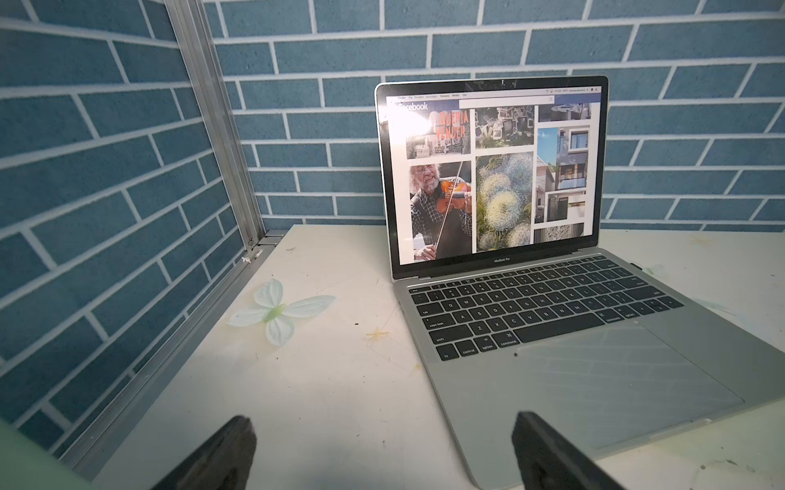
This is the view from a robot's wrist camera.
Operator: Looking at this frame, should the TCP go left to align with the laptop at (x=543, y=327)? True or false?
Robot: false
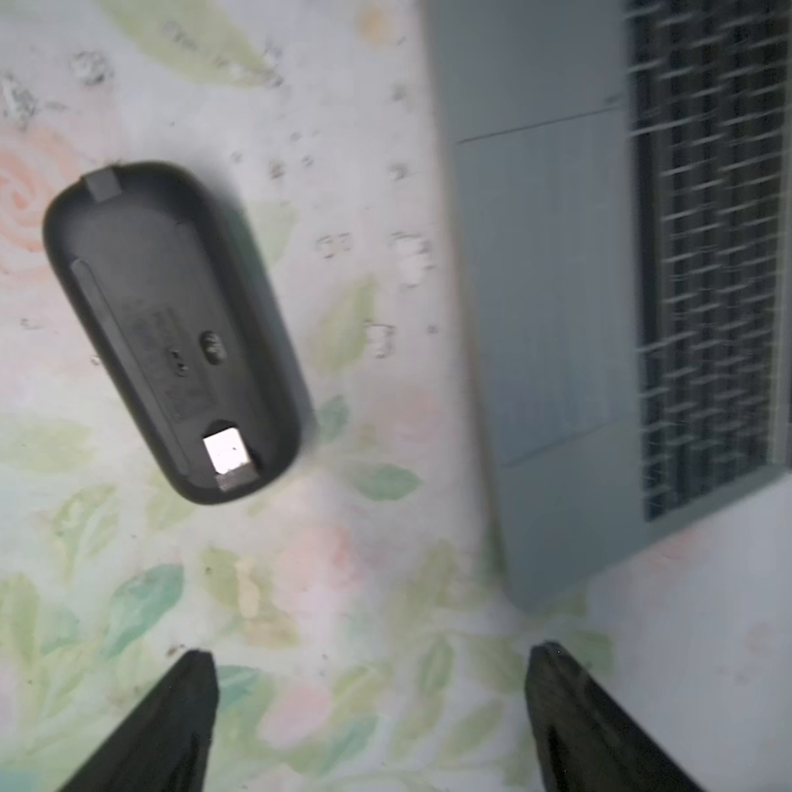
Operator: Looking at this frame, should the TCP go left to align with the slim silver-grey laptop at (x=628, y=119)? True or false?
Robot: false
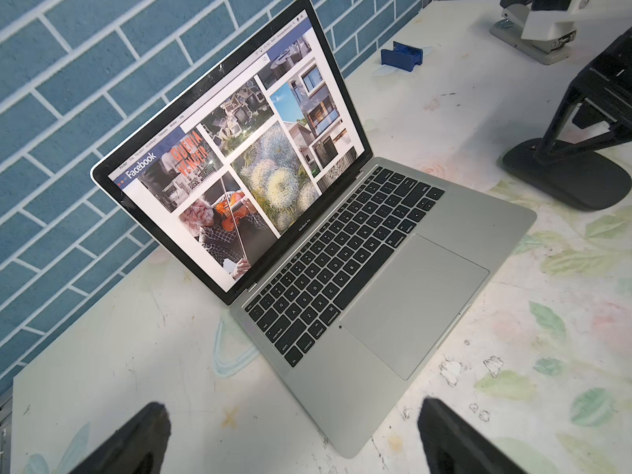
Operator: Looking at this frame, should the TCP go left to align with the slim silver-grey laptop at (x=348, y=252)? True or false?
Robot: false
